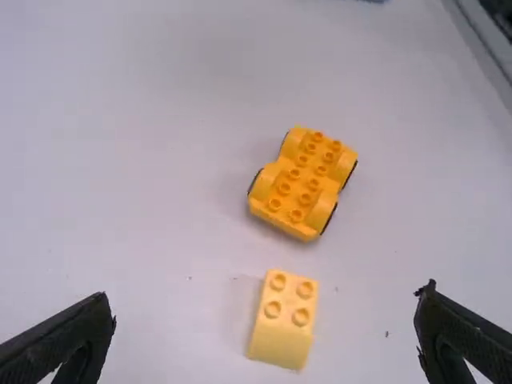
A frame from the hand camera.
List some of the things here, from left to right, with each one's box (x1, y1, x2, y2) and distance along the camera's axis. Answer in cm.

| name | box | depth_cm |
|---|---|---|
| yellow toy brick | [247, 270, 318, 370] | 17.1 |
| yellow toy brick | [248, 126, 358, 242] | 22.5 |

